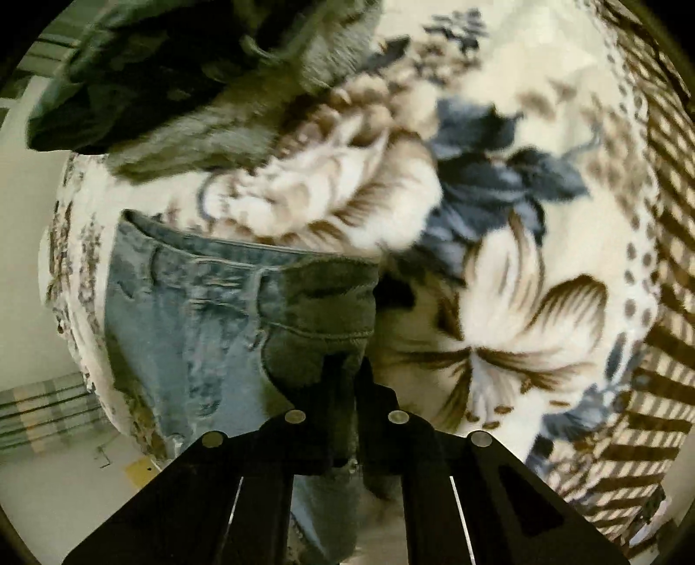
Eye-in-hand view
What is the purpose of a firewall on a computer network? Blocking unauthorised network traffic
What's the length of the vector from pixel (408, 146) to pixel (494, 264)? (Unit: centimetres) 7.1 centimeters
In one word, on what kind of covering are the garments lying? Blanket
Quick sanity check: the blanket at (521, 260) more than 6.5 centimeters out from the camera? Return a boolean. true
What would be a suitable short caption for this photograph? Jeans laid on a floral blanket
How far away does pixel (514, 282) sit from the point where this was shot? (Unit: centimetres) 10.2 centimeters
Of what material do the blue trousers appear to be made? Denim fabric
